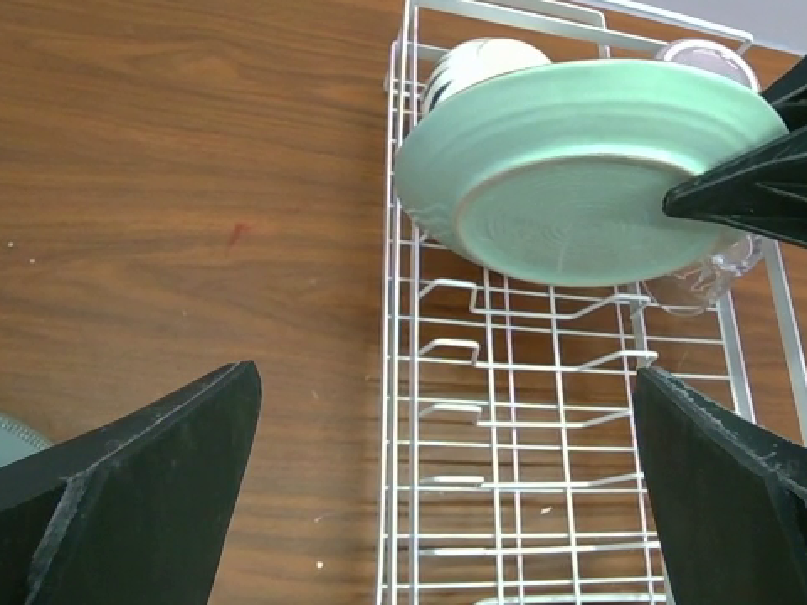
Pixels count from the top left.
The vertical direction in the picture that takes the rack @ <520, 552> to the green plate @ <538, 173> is up.
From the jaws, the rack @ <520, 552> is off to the right as seen in the photo.
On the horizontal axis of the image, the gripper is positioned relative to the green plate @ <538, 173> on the left.
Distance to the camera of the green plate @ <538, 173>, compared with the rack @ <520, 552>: closer.
